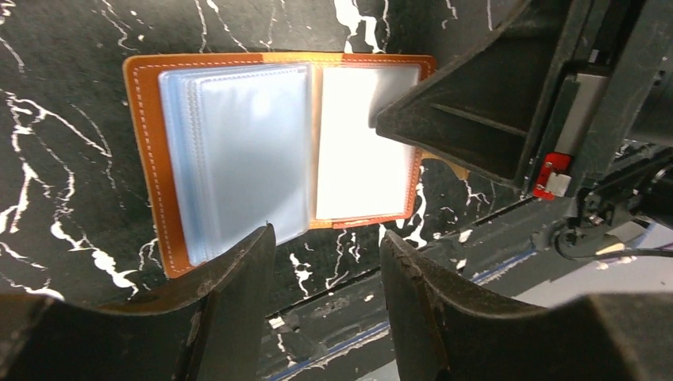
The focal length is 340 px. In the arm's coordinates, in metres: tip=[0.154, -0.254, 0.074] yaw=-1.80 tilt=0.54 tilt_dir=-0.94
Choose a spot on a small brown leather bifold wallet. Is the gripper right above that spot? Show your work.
Small brown leather bifold wallet: at (265, 151)
Going straight down, the gripper lands at: (292, 185)
Error right in the image ~ -0.013 m
Error up in the image ~ 0.023 m
Image right, in the arm's axes = (cos(yaw), sin(yaw)) = (cos(-1.80), sin(-1.80)) = (-0.227, -0.974)
Image up, in the arm's axes = (-sin(yaw), cos(yaw)) = (0.974, -0.227)
Move = error right * image right + error up * image up = -0.013 * (-0.227, -0.974) + 0.023 * (0.974, -0.227) = (0.025, 0.007) m
New position = tip + move = (0.154, -0.254) + (0.025, 0.007) = (0.179, -0.247) m
Length of the move = sqrt(0.025**2 + 0.007**2) = 0.026 m
Lined up (within 0.02 m)? 0.026 >= 0.02, so no
